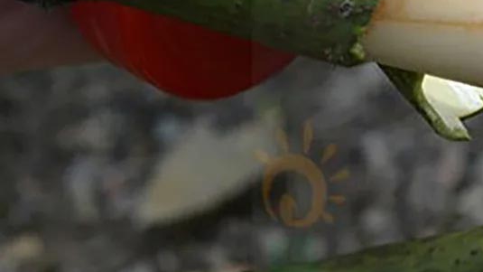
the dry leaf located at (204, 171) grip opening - 0.023m
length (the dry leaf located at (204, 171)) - 0.051m
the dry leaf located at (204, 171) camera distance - 0.668m
